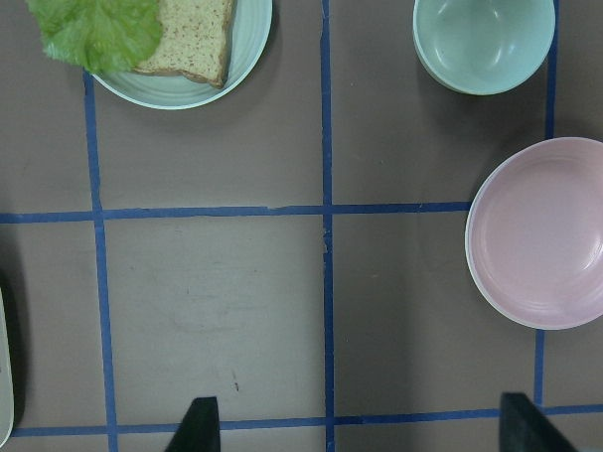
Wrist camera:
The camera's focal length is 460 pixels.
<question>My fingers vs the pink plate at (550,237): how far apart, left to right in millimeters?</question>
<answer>right by 237</answer>
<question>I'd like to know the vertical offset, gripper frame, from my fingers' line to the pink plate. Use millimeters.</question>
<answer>up by 21</answer>
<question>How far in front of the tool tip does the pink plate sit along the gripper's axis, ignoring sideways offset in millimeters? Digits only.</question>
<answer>351</answer>
